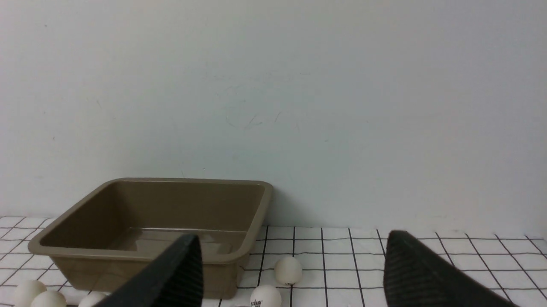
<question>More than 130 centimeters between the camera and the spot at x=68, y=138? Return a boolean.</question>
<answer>False</answer>
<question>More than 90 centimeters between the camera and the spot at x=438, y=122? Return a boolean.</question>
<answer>False</answer>
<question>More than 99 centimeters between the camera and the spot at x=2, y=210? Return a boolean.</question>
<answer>False</answer>
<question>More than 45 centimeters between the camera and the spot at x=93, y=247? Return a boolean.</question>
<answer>True</answer>
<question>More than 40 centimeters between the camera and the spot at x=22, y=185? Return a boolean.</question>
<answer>True</answer>
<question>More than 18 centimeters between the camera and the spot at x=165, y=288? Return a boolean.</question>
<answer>False</answer>
